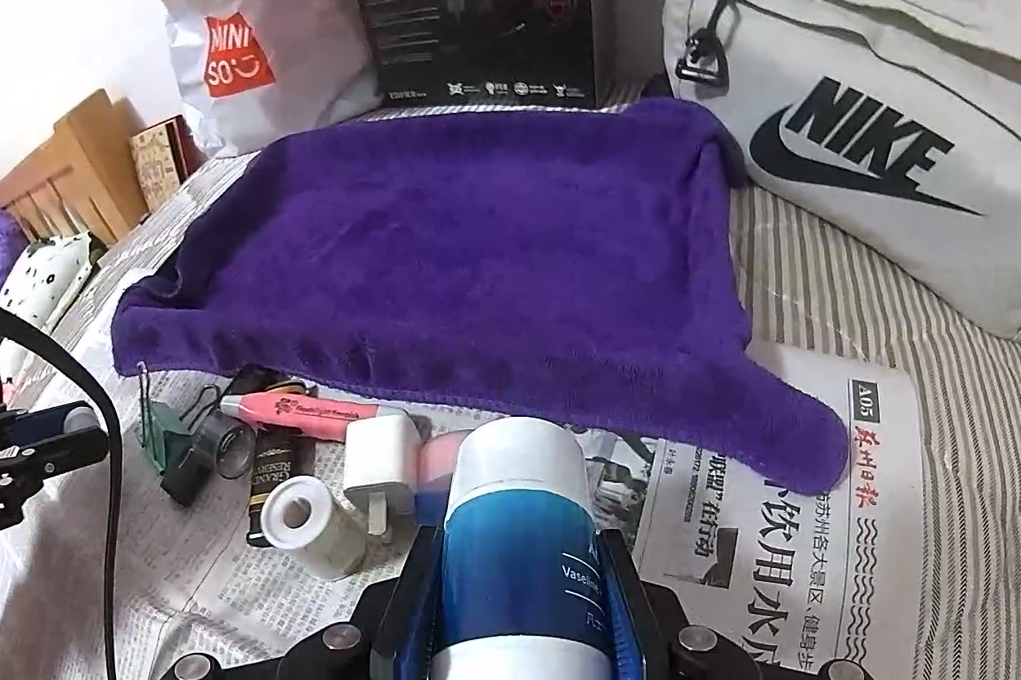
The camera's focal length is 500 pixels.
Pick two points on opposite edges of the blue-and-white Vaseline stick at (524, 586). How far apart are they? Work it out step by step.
Real size ≈ 3.1 cm
Edges: (442, 586), (603, 586)
Apparent size = 603 - 442 = 161 px
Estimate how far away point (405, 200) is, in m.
0.301
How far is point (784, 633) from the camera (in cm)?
14.2
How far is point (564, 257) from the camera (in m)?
0.250
